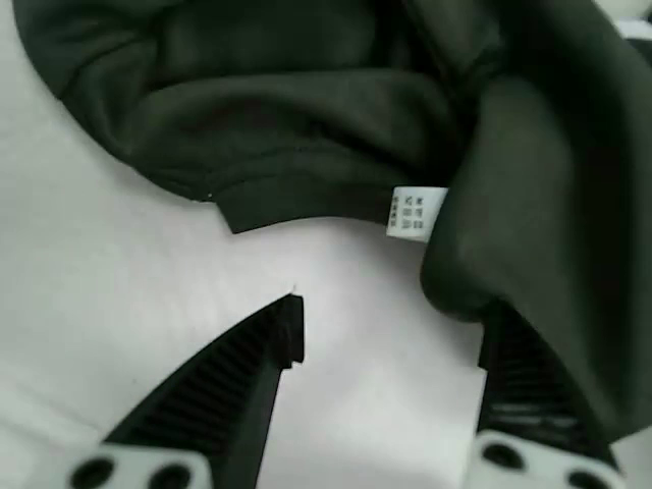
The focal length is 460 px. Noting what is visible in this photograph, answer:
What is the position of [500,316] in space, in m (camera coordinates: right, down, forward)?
(0.046, 0.019, 0.120)

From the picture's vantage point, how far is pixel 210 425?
0.085 meters

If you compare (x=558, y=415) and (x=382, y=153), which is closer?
(x=558, y=415)

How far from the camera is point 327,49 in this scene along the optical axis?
0.156m

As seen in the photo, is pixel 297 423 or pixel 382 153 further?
pixel 297 423

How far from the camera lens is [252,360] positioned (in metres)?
0.106

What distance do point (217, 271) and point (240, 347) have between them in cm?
8.2

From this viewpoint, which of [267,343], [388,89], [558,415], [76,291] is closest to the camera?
[558,415]

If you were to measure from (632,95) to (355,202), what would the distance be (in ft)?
0.285

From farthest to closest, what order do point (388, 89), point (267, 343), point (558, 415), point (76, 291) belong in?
point (76, 291), point (388, 89), point (267, 343), point (558, 415)

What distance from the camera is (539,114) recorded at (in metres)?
0.139

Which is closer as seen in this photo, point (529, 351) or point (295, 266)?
point (529, 351)

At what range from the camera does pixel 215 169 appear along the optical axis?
0.166 m

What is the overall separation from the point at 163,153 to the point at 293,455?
0.143m

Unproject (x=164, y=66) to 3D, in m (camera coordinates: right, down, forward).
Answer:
(-0.056, -0.063, 0.162)

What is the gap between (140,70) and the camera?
0.162 meters

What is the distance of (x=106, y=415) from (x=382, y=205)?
6.14 inches

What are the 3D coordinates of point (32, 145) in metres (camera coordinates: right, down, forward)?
(-0.111, -0.038, 0.174)

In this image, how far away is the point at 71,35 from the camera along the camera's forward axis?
15.6cm

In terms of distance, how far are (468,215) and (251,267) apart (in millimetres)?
88

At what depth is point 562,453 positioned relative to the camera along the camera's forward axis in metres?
0.075

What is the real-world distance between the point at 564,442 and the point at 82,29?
17.9 cm

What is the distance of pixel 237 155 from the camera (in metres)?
0.163
